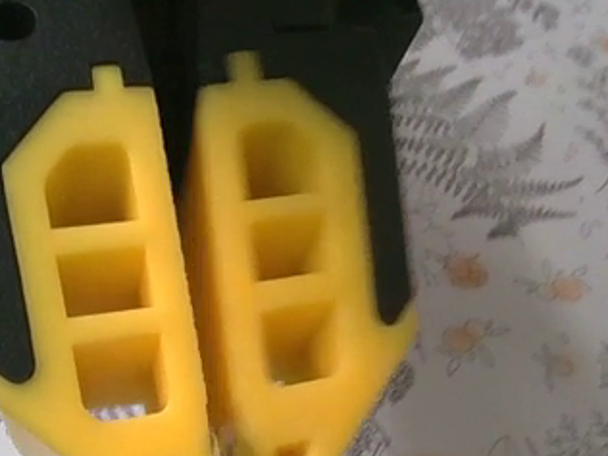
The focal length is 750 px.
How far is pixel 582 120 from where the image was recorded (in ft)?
1.419

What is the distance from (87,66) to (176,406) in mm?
44

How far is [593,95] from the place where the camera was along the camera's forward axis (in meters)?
0.450

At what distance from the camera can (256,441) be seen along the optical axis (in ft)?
0.304

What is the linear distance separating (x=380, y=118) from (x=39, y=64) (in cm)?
4.5

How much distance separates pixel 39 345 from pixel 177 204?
0.120 feet

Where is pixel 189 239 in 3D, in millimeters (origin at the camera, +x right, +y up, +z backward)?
(-17, -2, -108)

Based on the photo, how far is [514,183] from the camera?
391mm

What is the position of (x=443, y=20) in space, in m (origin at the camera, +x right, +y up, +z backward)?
(0.086, 0.129, -0.493)

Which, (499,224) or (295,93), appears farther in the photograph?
(499,224)

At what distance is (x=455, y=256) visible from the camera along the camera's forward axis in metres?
0.352

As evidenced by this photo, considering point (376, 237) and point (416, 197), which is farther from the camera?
point (416, 197)

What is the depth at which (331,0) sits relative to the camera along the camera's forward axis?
0.350 ft

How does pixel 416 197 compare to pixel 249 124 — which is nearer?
pixel 249 124

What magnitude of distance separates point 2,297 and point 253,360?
3.1 centimetres

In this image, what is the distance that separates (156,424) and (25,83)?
4.5 cm

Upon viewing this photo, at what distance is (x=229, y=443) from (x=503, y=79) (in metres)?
0.396

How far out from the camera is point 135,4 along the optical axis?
0.355ft

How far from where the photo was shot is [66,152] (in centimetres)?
9.1

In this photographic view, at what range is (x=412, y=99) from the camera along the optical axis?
432 millimetres

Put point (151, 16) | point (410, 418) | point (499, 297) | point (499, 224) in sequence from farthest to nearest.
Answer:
point (499, 224) > point (499, 297) > point (410, 418) > point (151, 16)

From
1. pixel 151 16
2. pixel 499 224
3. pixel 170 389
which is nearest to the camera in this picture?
pixel 170 389

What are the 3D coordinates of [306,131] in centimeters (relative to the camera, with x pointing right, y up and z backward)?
(0.0, 1.2, -10.1)
